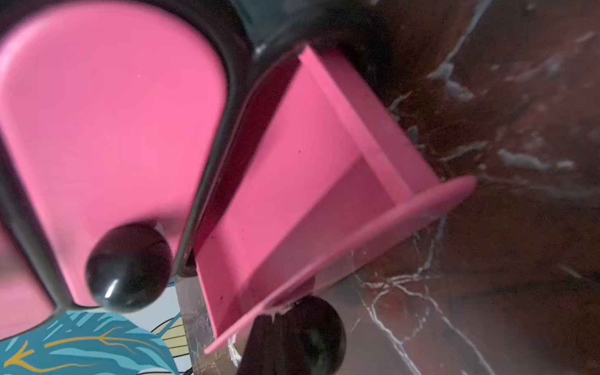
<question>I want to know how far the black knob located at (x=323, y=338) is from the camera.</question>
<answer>Roughly 103 mm from the viewpoint.</answer>
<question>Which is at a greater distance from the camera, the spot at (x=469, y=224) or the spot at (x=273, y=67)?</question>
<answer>The spot at (x=469, y=224) is the farther one.</answer>
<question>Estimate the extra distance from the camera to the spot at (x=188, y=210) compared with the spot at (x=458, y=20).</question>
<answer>Around 23 mm, I think.</answer>
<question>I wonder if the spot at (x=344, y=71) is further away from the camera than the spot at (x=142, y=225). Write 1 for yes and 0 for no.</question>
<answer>0</answer>
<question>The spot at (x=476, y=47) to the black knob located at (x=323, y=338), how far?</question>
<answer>Close to 101 mm.</answer>
